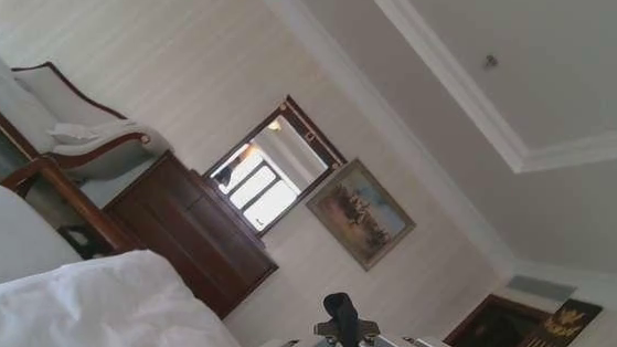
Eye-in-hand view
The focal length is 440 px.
More than 1 m wide: is that true of the framed painting at column 354, row 207? Write 1 for yes and 0 for no.
0
Range to the framed painting at column 354, row 207?
3.80 m.
